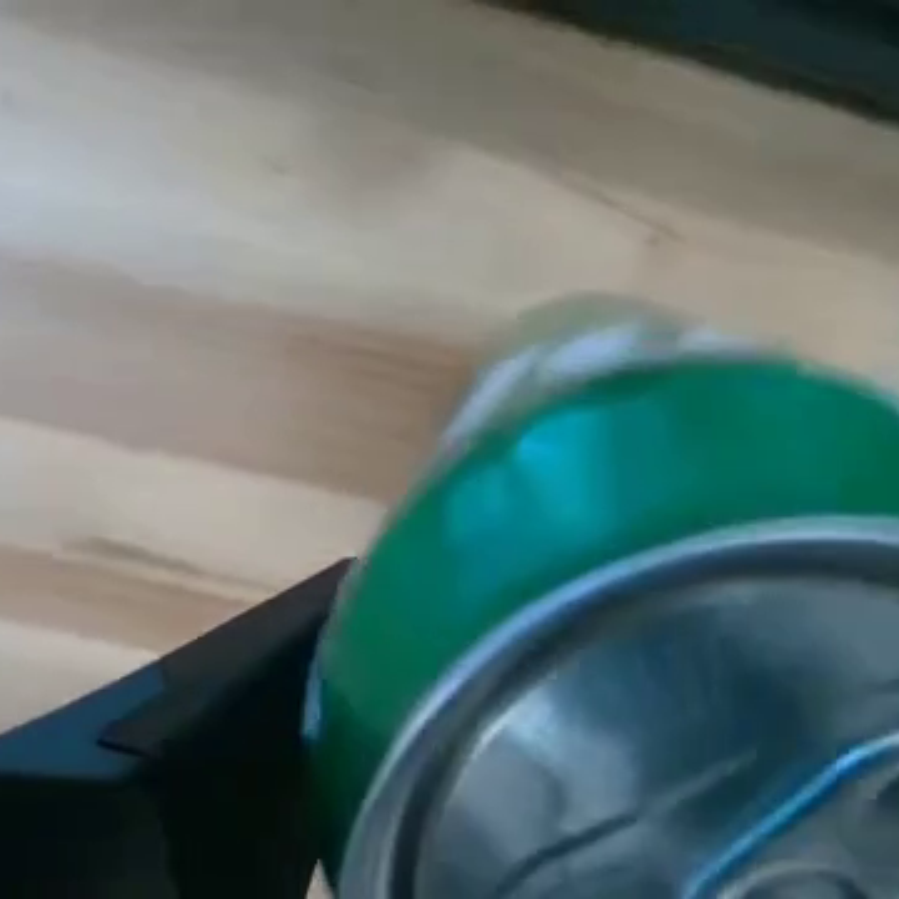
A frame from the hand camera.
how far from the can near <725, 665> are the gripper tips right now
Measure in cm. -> Approx. 4.8 centimetres.
